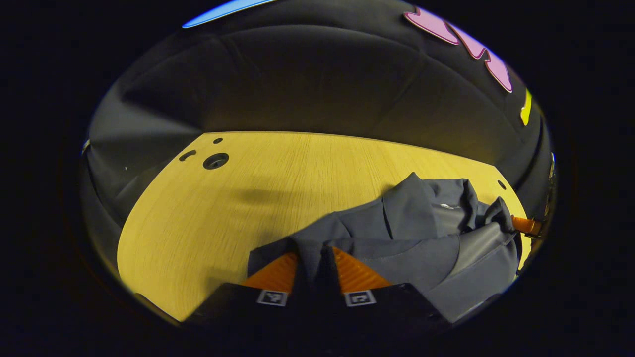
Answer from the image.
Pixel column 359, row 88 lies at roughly 21.7 cm from the camera.
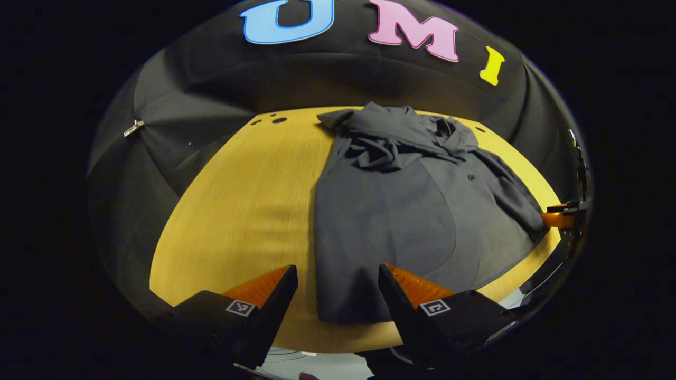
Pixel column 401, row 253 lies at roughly 16.3 cm from the camera.
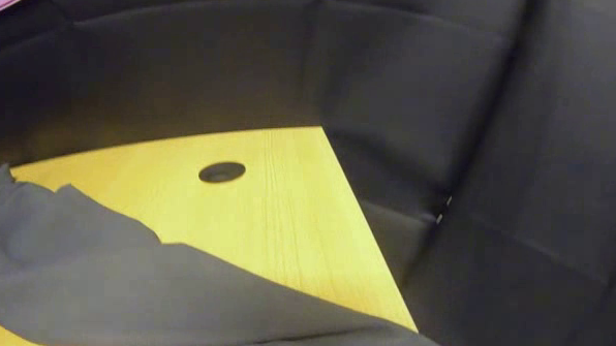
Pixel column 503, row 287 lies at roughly 37.8 cm from the camera.
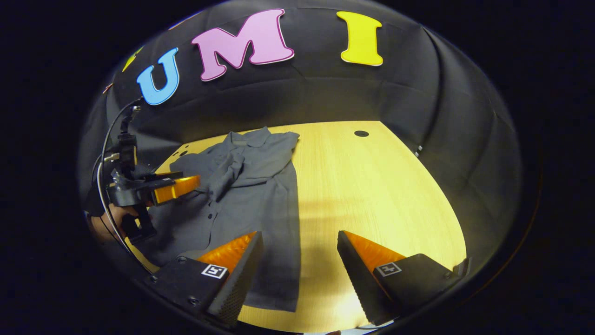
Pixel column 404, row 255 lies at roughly 15.7 cm from the camera.
